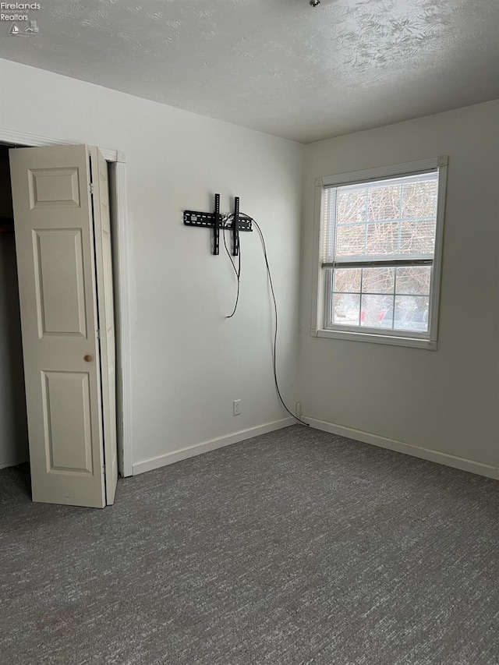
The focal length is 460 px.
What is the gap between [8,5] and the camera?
2016 millimetres

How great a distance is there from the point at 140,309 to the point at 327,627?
2.25 meters

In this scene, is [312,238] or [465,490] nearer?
[465,490]

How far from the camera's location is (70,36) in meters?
2.27

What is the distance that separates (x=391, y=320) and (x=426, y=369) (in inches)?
19.8

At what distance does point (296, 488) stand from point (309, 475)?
0.79ft

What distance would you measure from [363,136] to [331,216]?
2.29ft

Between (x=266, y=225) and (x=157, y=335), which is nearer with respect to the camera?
(x=157, y=335)

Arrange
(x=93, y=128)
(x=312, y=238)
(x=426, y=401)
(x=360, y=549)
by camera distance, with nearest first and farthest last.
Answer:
(x=360, y=549) < (x=93, y=128) < (x=426, y=401) < (x=312, y=238)

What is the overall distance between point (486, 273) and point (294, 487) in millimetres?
2009

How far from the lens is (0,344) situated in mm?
3496

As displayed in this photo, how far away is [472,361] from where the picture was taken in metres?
3.36

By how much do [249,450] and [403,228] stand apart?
7.22ft

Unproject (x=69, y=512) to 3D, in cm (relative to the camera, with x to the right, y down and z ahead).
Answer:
(-109, 109, 278)

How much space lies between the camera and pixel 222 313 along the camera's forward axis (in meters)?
3.80

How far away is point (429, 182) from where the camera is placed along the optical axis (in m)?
3.55

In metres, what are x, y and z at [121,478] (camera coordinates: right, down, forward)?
(-0.92, 1.04, 3.30)

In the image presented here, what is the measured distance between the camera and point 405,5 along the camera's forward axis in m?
1.99

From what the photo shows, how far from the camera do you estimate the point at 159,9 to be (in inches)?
80.1

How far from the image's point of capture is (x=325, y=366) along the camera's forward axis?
4281 millimetres

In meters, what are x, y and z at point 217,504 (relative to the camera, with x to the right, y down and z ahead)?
(-0.20, 1.09, 2.93)

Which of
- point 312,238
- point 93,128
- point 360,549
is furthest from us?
point 312,238

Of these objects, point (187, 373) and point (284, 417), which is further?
point (284, 417)
